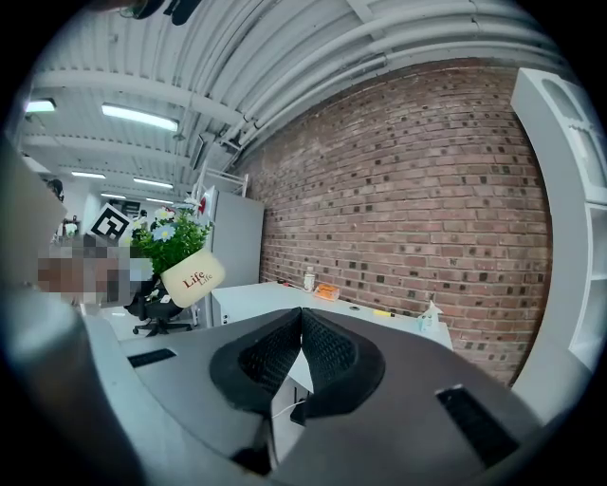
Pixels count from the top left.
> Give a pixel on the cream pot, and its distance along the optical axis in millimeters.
[193, 278], 215 mm
